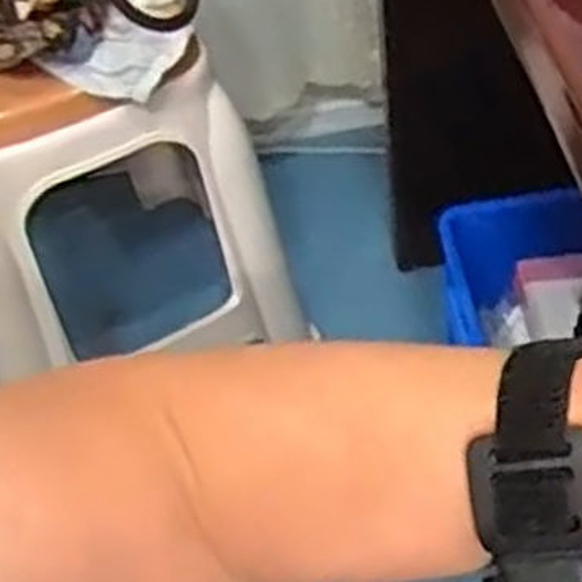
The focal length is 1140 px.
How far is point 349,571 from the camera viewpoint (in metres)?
0.34

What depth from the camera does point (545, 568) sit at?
0.32m

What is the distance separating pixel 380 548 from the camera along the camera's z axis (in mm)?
333

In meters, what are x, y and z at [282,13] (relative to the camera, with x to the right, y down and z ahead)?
(-0.006, -0.320, 1.368)

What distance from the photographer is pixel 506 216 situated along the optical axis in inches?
47.09

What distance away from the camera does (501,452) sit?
308 mm

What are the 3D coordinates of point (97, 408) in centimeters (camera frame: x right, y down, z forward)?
(-5.2, 3.2, 31.8)

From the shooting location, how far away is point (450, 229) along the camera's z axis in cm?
121.0

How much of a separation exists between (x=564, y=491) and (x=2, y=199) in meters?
0.82

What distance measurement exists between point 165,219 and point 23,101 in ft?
1.68

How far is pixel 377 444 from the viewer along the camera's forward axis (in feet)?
1.03

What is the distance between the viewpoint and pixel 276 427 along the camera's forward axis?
31.9 cm

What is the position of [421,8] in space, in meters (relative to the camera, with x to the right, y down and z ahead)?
(0.150, -0.319, 1.319)

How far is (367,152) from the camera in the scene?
159.2cm
